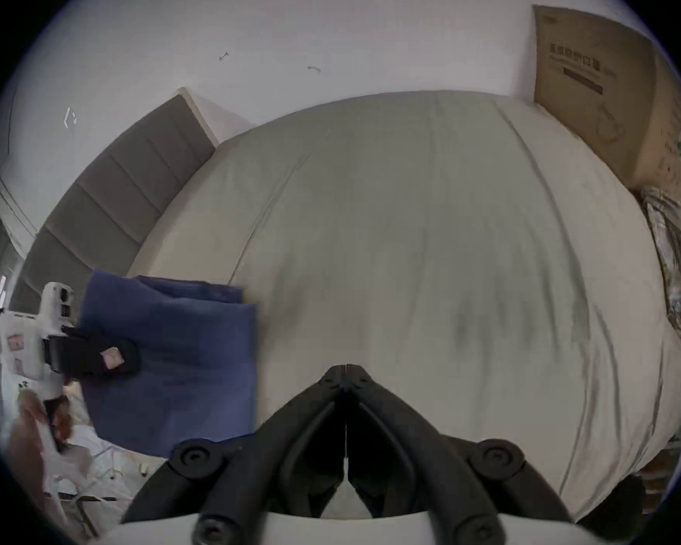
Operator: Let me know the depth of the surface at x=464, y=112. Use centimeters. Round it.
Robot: 46 centimeters
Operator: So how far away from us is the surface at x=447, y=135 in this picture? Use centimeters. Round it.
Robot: 39 centimeters
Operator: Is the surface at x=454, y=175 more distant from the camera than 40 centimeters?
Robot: no
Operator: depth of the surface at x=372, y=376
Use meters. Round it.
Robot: 0.19 meters
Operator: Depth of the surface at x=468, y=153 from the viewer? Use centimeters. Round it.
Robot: 34 centimeters
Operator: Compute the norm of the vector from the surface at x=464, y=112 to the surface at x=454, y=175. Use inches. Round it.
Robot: 15 inches
